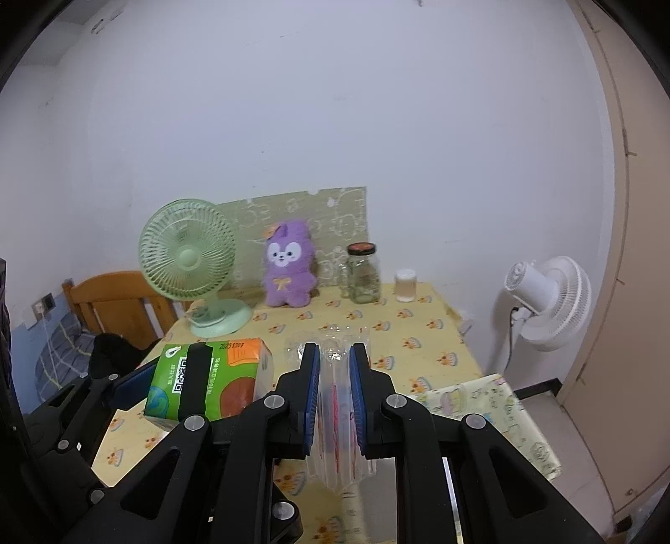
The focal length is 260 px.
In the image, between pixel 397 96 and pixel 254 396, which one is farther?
pixel 397 96

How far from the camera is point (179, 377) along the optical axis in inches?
4.73

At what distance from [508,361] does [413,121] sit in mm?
771

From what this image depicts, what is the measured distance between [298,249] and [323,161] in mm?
241

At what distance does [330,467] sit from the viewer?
0.353 feet

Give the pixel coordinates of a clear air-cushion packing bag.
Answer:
[336,419]

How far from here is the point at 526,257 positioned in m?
0.68

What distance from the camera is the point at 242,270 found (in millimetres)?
754

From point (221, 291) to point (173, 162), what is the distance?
1.459ft

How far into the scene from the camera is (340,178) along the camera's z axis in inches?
24.94

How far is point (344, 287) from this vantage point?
2.439 ft

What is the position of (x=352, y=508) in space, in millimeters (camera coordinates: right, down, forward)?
(16, 174, 147)

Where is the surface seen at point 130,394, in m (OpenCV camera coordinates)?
(-0.120, 0.064, 0.108)

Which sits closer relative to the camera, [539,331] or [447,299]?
[539,331]

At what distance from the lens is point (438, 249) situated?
0.69 metres

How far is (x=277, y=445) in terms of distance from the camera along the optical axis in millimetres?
63

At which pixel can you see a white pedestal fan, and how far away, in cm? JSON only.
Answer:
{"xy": [544, 301], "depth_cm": 53.0}

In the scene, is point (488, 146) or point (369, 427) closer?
point (369, 427)

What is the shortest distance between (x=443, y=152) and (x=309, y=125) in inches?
14.20
